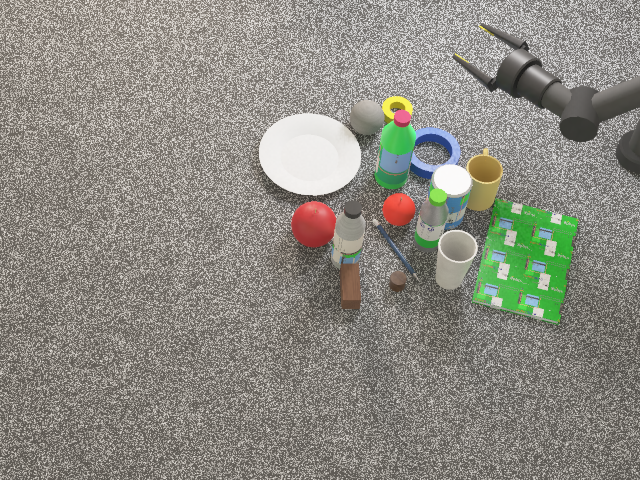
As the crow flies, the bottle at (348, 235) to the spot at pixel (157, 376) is 0.4 meters.
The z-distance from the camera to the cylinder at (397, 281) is 2.3 meters.
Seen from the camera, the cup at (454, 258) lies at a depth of 2.3 meters.
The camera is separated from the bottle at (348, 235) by 2.2 meters.
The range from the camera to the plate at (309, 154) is 2.4 meters.
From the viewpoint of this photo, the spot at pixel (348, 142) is 2.5 meters away.
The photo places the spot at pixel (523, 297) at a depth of 2.3 meters.
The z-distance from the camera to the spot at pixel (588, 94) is 2.2 meters.
